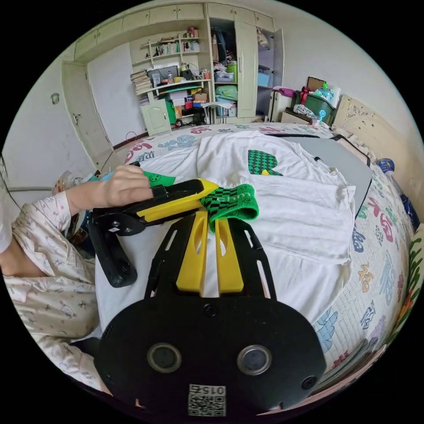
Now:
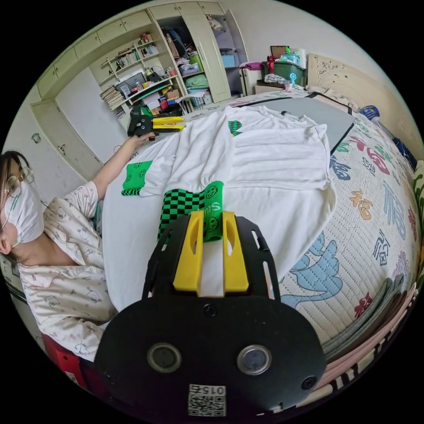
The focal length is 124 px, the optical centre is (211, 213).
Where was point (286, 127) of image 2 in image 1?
[320, 180]
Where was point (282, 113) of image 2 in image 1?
[315, 159]
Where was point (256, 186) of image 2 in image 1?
[291, 254]
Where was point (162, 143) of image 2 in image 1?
[186, 153]
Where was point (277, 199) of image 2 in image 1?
[306, 273]
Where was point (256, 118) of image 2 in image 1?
[291, 158]
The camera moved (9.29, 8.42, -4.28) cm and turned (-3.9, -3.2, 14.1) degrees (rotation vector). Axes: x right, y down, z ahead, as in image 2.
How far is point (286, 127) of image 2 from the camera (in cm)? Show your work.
In image 1: (320, 180)
Lens distortion: too large to triangulate
Estimated depth ≈ 35.6 cm
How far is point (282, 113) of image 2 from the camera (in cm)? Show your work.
In image 1: (315, 159)
Lens distortion: too large to triangulate
Estimated depth ≈ 43.0 cm
